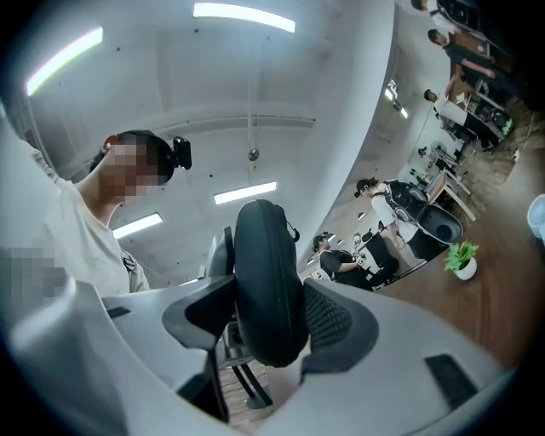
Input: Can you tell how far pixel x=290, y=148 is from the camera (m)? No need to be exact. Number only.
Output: 2.91
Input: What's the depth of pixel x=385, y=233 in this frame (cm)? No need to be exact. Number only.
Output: 175
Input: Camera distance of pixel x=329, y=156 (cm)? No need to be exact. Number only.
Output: 246
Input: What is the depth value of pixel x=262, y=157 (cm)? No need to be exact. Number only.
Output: 277
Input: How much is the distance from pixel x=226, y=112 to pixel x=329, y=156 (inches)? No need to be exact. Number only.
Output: 85
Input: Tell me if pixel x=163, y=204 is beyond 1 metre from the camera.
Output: yes
